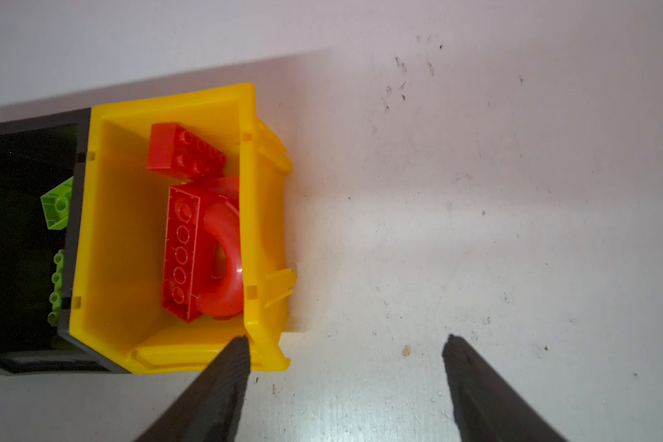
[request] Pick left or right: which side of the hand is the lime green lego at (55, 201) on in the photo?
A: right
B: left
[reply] B
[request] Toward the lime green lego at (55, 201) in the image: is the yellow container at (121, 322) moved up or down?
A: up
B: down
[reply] A
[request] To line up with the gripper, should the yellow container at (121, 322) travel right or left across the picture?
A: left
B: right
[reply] B
